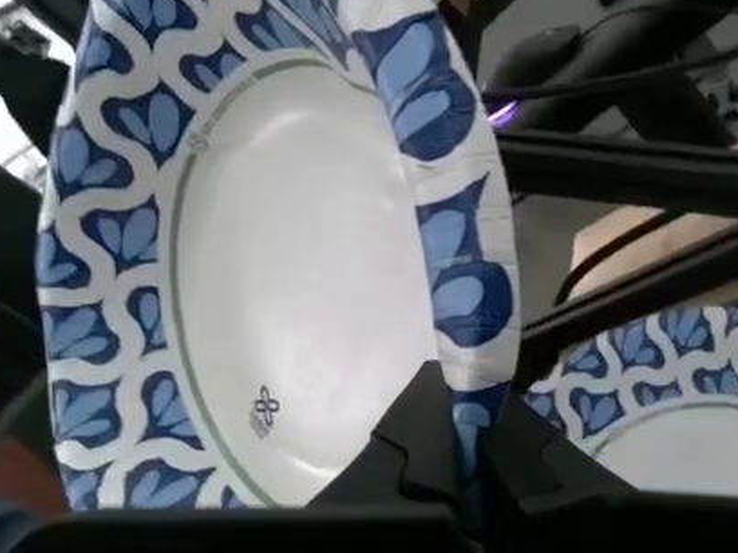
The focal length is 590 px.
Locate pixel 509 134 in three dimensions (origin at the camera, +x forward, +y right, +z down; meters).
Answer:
(0.266, 0.063, -0.064)

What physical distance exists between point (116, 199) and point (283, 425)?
0.280 ft

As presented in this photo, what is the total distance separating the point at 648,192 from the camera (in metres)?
0.24

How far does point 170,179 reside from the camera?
186 mm

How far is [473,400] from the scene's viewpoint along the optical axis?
8.0 centimetres

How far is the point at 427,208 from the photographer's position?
8.6 cm

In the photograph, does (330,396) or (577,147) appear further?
(577,147)

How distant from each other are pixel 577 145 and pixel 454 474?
219 millimetres

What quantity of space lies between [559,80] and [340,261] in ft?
1.63

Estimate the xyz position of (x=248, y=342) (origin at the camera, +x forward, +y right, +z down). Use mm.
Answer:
(178, -36, 20)

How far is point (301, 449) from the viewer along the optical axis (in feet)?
0.53

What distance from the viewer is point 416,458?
68mm

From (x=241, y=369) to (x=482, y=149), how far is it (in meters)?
0.12

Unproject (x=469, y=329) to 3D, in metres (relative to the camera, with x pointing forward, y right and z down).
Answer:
(0.081, 0.014, 0.007)

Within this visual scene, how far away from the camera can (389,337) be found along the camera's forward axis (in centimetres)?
14.2

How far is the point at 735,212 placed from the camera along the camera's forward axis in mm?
234

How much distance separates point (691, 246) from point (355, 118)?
26.2cm

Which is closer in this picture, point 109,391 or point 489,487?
point 489,487

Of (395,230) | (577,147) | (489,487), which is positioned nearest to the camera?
(489,487)

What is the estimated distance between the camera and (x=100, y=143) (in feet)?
0.58

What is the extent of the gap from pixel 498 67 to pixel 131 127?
1.708 ft

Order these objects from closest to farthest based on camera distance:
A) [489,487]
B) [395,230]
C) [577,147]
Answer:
1. [489,487]
2. [395,230]
3. [577,147]
